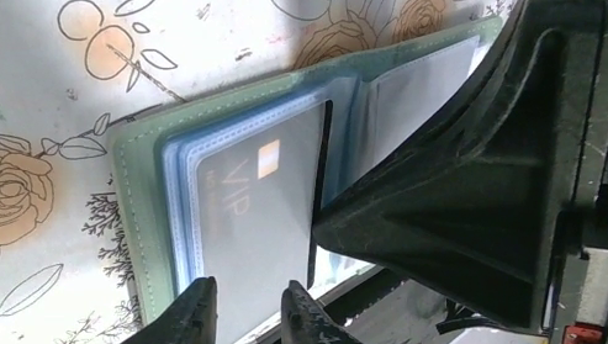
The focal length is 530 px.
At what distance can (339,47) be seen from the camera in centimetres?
17.2

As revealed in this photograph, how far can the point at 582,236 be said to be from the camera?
0.120 metres

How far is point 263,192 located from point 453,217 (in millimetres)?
58

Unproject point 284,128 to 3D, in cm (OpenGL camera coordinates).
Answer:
(-0.7, 1.3, -16.4)

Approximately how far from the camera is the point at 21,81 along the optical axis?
0.109m

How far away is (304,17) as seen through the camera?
6.15 inches

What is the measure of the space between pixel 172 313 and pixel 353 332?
19.0 centimetres

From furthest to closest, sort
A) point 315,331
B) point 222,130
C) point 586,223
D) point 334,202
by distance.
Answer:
point 334,202
point 222,130
point 586,223
point 315,331

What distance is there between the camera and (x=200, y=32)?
13.5cm

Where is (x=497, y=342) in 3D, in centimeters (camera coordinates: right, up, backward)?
(18.4, -16.4, -51.2)

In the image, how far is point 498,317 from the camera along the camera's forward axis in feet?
0.533

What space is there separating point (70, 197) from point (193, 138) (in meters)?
0.035

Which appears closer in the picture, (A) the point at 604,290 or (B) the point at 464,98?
(A) the point at 604,290

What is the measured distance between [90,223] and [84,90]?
3.7 cm

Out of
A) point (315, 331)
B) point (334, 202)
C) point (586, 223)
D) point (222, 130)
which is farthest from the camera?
point (334, 202)

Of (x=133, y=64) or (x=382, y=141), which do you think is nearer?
(x=133, y=64)

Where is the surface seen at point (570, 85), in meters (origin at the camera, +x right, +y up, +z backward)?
(0.049, 0.016, -0.105)

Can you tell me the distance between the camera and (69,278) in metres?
0.140

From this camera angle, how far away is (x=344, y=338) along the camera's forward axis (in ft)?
0.319

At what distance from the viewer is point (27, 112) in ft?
0.370

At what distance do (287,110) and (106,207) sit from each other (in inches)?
2.35

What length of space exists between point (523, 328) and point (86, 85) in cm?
13.7
